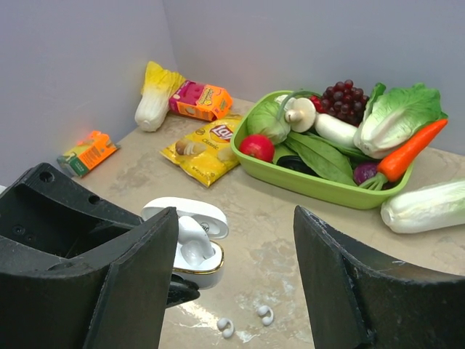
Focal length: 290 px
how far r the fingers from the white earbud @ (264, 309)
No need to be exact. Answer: approx. 34 centimetres
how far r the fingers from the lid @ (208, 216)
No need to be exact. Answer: approx. 2 centimetres
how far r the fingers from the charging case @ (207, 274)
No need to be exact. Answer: approx. 4 centimetres
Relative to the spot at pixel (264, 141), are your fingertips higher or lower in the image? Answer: lower
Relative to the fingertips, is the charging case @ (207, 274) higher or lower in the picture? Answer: lower
